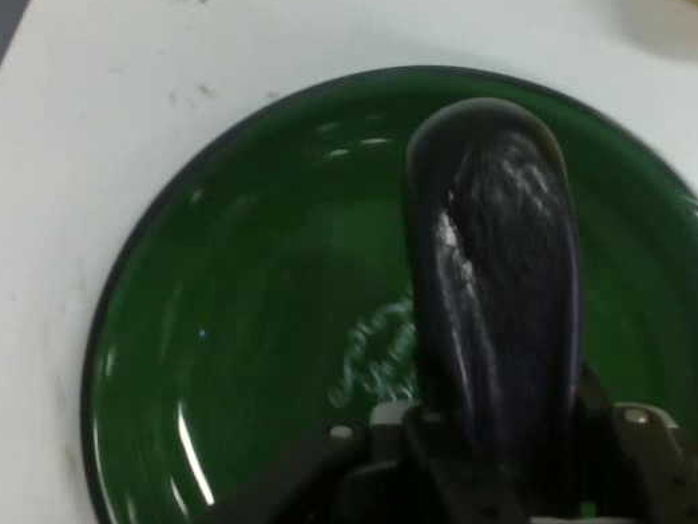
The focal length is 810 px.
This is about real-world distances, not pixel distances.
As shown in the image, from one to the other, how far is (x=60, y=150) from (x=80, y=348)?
77mm

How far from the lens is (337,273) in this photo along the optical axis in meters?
0.300

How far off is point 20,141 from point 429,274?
0.749 feet

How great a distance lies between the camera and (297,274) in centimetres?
30.0

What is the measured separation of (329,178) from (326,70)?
4.5 cm

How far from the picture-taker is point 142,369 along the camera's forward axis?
28.8 centimetres

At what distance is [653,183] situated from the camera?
10.84 inches

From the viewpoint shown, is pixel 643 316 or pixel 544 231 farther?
pixel 643 316

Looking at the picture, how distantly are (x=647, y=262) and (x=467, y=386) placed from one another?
6.46 inches

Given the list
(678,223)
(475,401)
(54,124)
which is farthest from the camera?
(54,124)

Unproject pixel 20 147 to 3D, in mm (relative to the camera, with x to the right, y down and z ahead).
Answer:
(-128, -45, 319)

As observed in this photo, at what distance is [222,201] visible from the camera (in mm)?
294

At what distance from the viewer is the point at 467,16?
1.024 feet

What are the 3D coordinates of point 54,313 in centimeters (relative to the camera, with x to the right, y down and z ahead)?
(-11.1, 1.9, 31.0)

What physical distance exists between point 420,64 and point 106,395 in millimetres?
167

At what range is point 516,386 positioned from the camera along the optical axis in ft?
0.486

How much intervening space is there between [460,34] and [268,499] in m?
0.236

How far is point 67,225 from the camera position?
0.314 m

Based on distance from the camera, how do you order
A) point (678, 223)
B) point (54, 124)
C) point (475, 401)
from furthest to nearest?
point (54, 124) → point (678, 223) → point (475, 401)

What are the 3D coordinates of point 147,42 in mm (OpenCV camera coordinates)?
(-79, -87, 321)

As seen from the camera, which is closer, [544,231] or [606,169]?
[544,231]

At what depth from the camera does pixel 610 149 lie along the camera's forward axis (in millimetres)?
277

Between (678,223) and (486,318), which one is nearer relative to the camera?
(486,318)
